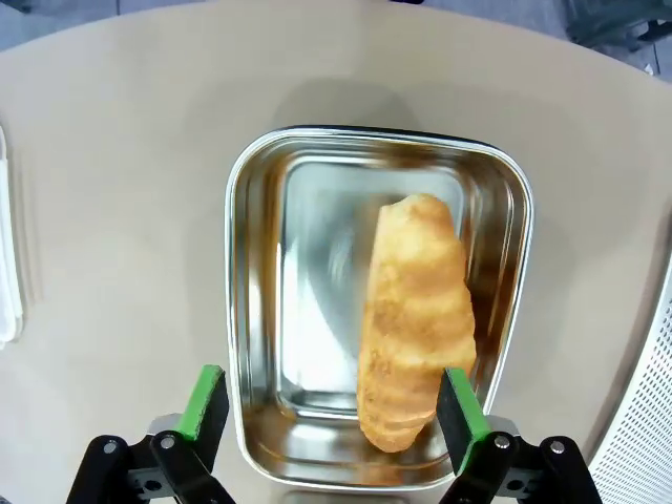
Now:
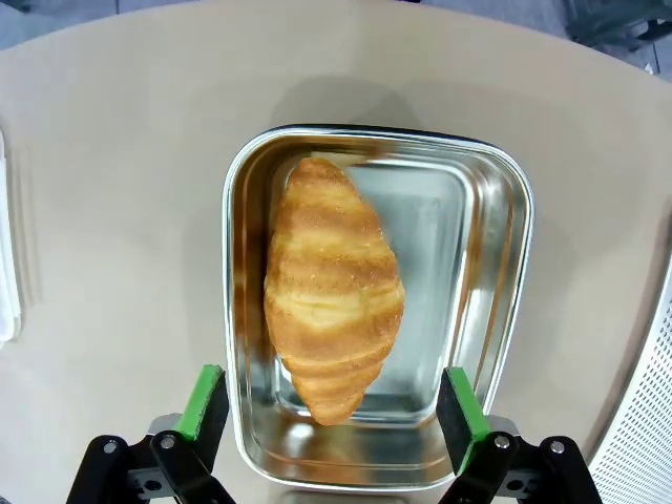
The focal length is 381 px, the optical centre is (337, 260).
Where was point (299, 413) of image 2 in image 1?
[300, 412]
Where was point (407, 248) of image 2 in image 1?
hidden
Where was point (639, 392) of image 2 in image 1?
[639, 392]
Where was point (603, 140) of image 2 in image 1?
[602, 141]
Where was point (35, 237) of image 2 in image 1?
[37, 238]
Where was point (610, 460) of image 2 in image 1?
[610, 460]
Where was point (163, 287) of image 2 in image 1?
[165, 287]
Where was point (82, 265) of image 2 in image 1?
[84, 265]
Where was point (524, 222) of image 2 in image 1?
[524, 222]
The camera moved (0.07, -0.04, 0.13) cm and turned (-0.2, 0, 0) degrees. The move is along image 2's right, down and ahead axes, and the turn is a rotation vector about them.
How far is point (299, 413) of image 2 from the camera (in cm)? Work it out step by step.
In image 1: (300, 412)
Lens distortion: too large to triangulate
Estimated depth ≈ 23.1 cm
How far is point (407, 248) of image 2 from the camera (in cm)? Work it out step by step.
In image 1: hidden, so can't triangulate
Estimated depth ≈ 20.1 cm
